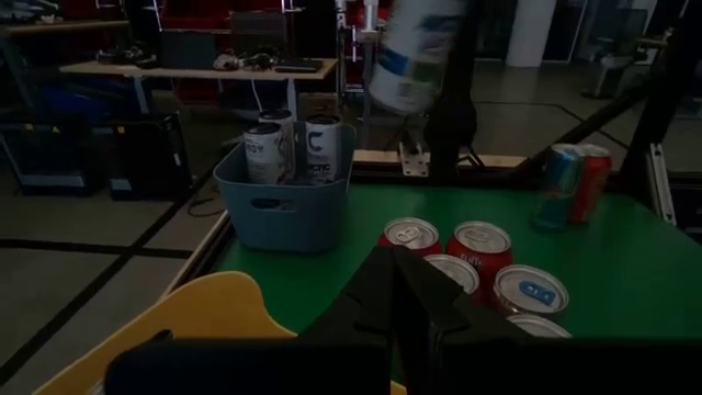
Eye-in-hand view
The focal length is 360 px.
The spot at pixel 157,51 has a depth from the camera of 257 centimetres.
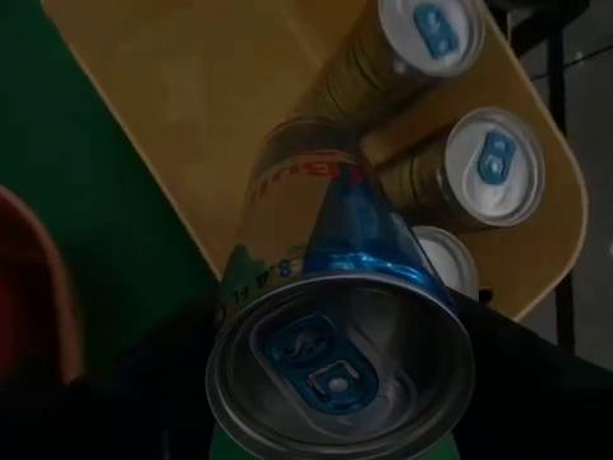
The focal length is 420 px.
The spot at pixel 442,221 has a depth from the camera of 20 centimetres.
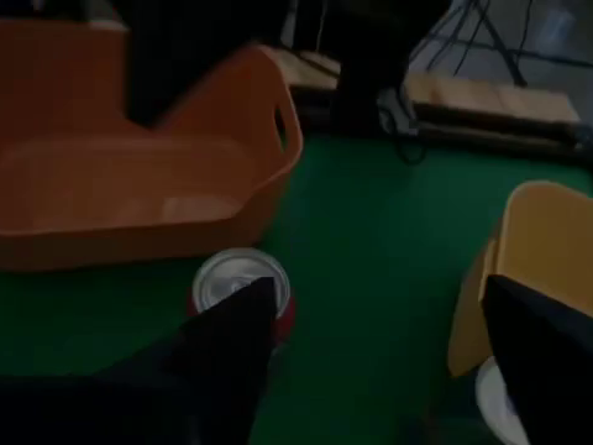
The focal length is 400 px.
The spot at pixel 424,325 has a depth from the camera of 37 centimetres.
